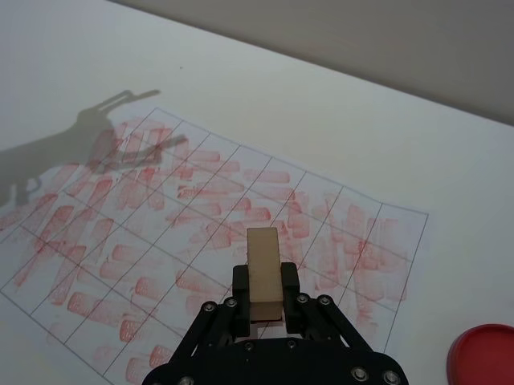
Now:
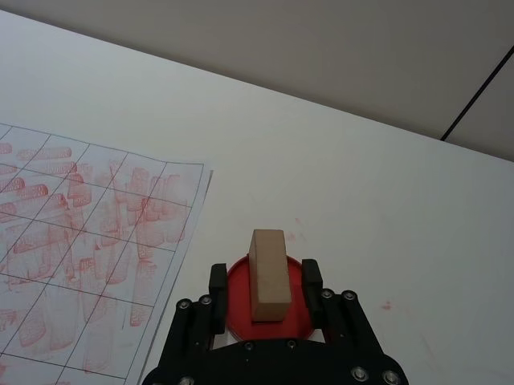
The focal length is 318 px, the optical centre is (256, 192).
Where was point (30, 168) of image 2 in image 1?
[255, 189]
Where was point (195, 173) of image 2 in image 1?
[415, 222]
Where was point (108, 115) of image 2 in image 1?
[323, 143]
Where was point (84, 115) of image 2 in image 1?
[300, 140]
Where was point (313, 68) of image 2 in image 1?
out of view
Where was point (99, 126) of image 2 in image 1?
[314, 153]
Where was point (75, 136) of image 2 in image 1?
[293, 162]
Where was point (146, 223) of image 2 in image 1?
[364, 271]
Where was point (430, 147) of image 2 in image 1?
out of view
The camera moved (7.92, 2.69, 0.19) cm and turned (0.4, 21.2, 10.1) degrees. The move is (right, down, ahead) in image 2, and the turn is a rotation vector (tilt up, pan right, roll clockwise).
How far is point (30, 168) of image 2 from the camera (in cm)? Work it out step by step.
Match in image 1: (255, 189)
Lens distortion: small
With the camera's turn undone = (255, 189) rotated by (-0.4, -21.2, -10.1) degrees = (132, 202)
Parallax in x = 132 - 30 = 102 px
Pixels from centre = 132 - 256 = -124 px
Depth = (focal length · move right - pixels from centre · move ahead) / parallax = (318 · 7.92 - (-124) · 0.19) / 102 = (2518.56 - (-23.56)) / 102 = 2542.12 / 102 = 24.9 cm
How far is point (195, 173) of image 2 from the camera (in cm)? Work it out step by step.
Match in image 1: (415, 222)
Lens distortion: small
With the camera's turn undone = (415, 222) rotated by (-0.4, -21.2, -10.1) degrees = (289, 205)
Parallax in x = 289 - 195 = 94 px
Pixels from centre = 289 - 256 = 33 px
Depth = (focal length · move right - pixels from centre · move ahead) / parallax = (318 · 7.92 - 33 · 0.19) / 94 = (2518.56 - 6.27) / 94 = 2512.29 / 94 = 26.7 cm
